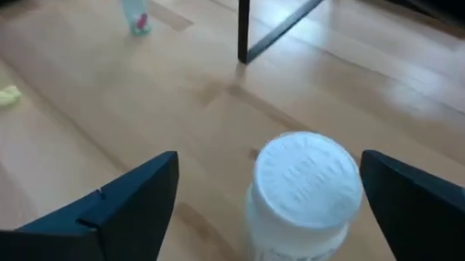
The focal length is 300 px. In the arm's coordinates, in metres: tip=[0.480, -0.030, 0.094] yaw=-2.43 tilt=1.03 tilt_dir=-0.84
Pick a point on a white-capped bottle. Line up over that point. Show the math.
White-capped bottle: at (303, 200)
Going straight down, the gripper lands at: (276, 178)
Error right in the picture ≈ 0.009 m
Error up in the picture ≈ -0.009 m
Picture right, in the arm's axes = (cos(yaw), sin(yaw)) = (cos(-2.43), sin(-2.43)) = (-0.757, -0.653)
Picture up, in the arm's axes = (-sin(yaw), cos(yaw)) = (0.653, -0.757)
Move = error right × picture right + error up × picture up = 0.009 × (-0.757, -0.653) + (-0.009) × (0.653, -0.757) = (-0.013, 0.001) m
New position = tip + move = (0.480, -0.030) + (-0.013, 0.001) = (0.467, -0.029) m
Length of the move = √((-0.013)² + 0.001²) = 0.013 m
Lined up before the move (within 0.02 m)? 0.013 < 0.02, so yes
